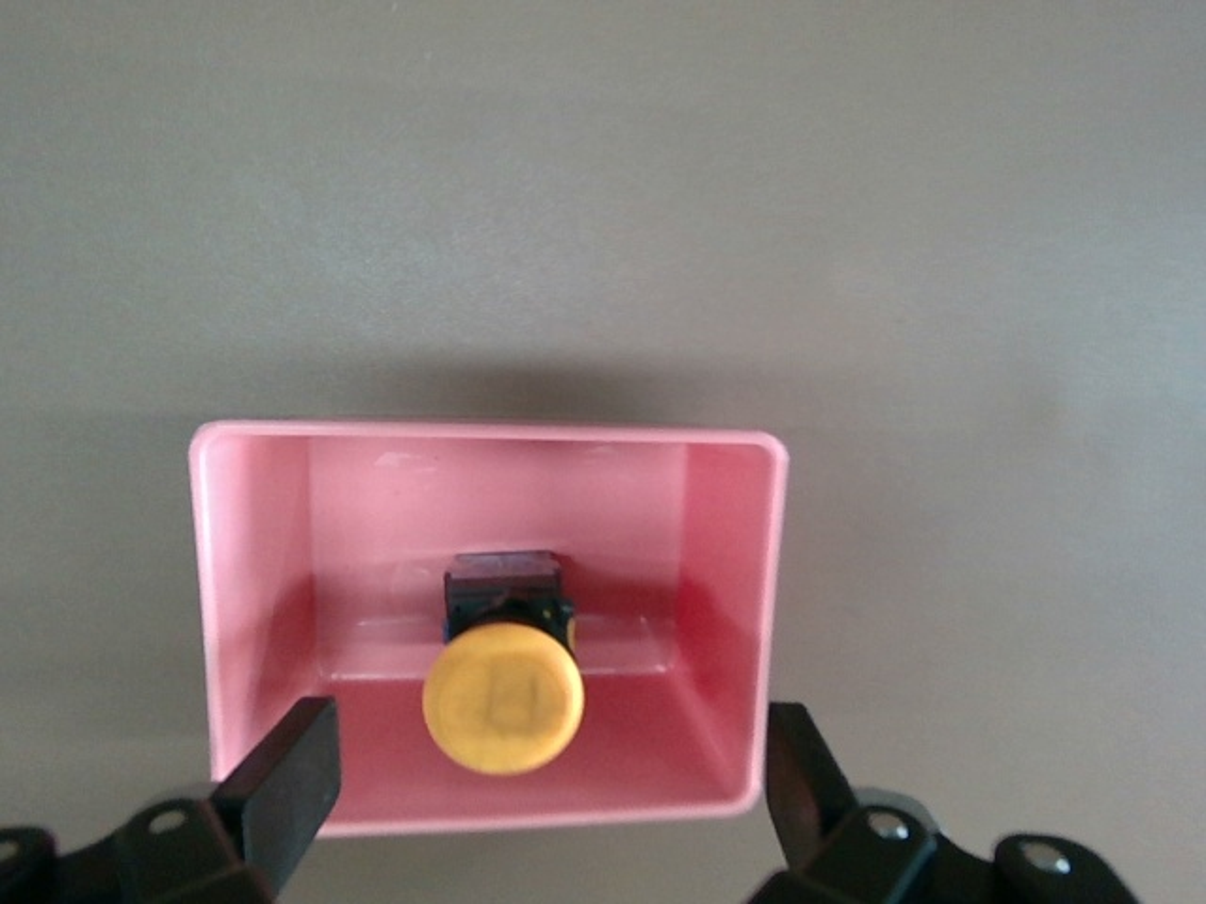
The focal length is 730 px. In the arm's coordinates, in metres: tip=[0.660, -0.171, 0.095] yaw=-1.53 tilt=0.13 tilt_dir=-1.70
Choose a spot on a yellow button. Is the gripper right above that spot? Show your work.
Yellow button: at (504, 699)
Where the gripper would land: (554, 684)
Offset right in the image ≈ -0.012 m
Offset up in the image ≈ -0.004 m
Image right, in the arm's axes = (cos(yaw), sin(yaw)) = (cos(-1.53), sin(-1.53)) = (0.041, -0.999)
Image up, in the arm's axes = (-sin(yaw), cos(yaw)) = (0.999, 0.041)
Move = offset right × image right + offset up × image up = -0.012 × (0.041, -0.999) + (-0.004) × (0.999, 0.041) = (-0.004, 0.012) m
New position = tip + move = (0.660, -0.171) + (-0.004, 0.012) = (0.656, -0.159) m
Length of the move = √((-0.004)² + 0.012²) = 0.013 m
Lined up (within 0.02 m)? 0.013 < 0.02, so yes
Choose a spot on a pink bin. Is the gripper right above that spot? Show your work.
Pink bin: at (733, 547)
Where the gripper would land: (554, 684)
Offset right in the image ≈ 0.058 m
Offset up in the image ≈ 0.023 m
Image right, in the arm's axes = (cos(yaw), sin(yaw)) = (cos(-1.53), sin(-1.53)) = (0.041, -0.999)
Image up, in the arm's axes = (-sin(yaw), cos(yaw)) = (0.999, 0.041)
Move = offset right × image right + offset up × image up = 0.058 × (0.041, -0.999) + 0.023 × (0.999, 0.041) = (0.025, -0.057) m
New position = tip + move = (0.660, -0.171) + (0.025, -0.057) = (0.685, -0.228) m
Length of the move = √(0.025² + (-0.057)²) = 0.062 m
Lined up (within 0.02 m)? 0.062 ≥ 0.02, so no
